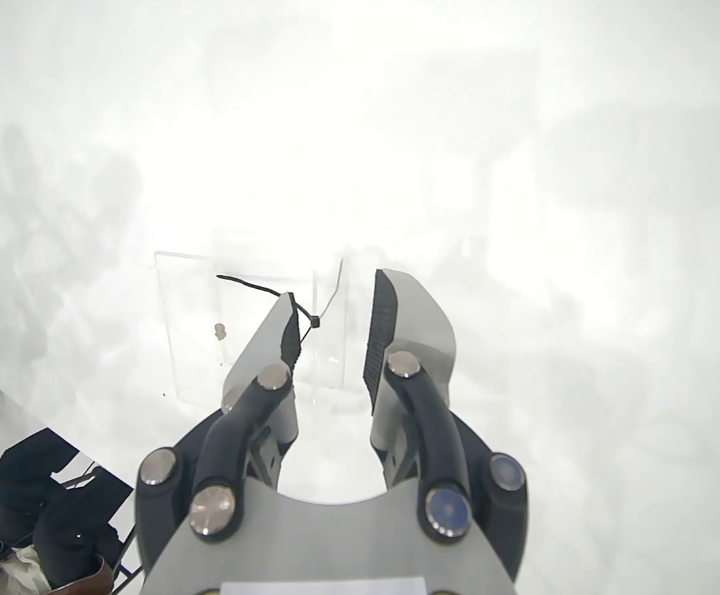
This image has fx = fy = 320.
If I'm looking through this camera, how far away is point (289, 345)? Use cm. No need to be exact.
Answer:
10 centimetres.
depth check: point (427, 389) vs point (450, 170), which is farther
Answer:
Point (450, 170).
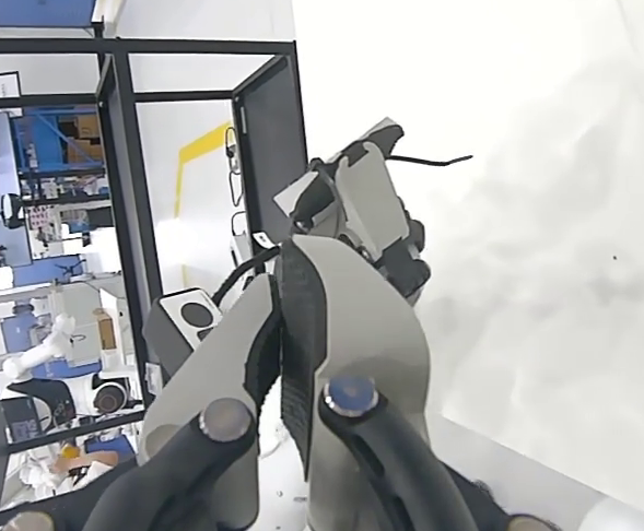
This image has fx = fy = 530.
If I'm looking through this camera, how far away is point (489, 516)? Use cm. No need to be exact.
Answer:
8 centimetres.
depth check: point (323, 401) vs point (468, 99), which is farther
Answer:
Point (468, 99).
